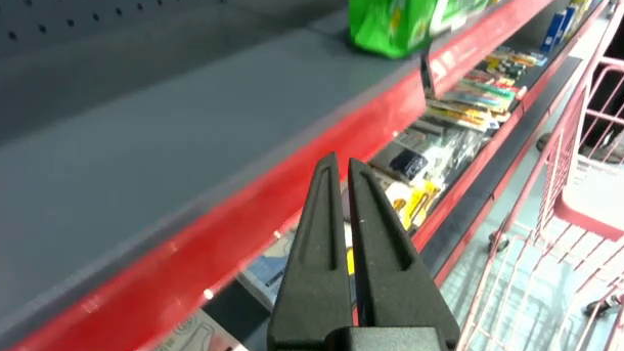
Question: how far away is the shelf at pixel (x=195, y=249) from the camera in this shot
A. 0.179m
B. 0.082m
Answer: A. 0.179m

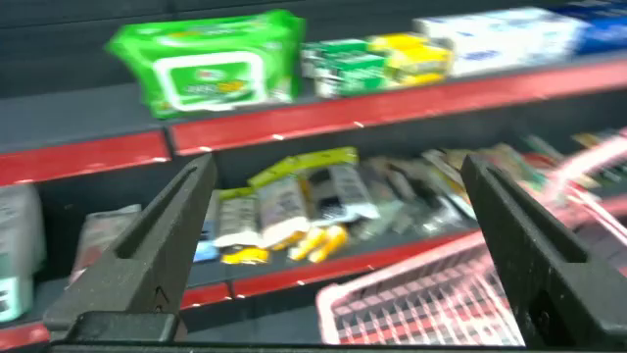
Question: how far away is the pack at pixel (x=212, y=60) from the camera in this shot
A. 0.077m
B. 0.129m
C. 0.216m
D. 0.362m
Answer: D. 0.362m

